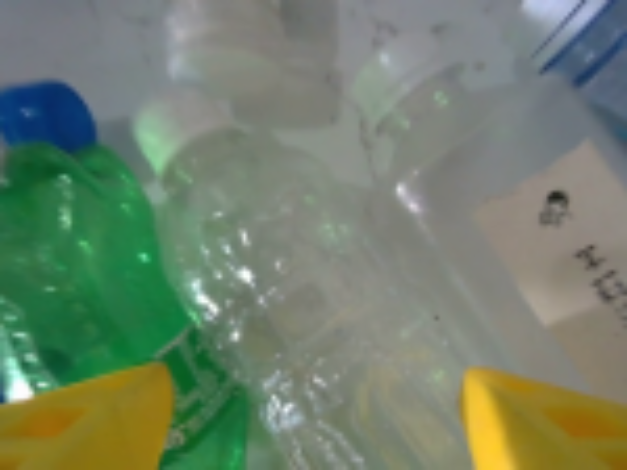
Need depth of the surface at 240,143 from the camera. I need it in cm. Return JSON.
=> {"answer_cm": 12.5}
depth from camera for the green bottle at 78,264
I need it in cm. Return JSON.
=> {"answer_cm": 12.2}
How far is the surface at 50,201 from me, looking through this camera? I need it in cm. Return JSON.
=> {"answer_cm": 11.9}
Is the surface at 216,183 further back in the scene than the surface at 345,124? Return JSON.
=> {"answer": false}
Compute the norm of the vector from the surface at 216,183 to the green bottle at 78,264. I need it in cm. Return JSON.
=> {"answer_cm": 5.3}
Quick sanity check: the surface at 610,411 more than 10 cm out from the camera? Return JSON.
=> {"answer": false}
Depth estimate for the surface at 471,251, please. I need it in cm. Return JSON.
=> {"answer_cm": 9.4}
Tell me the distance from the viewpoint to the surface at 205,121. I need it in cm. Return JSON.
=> {"answer_cm": 12.7}
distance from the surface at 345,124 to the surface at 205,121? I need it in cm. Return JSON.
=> {"answer_cm": 5.6}
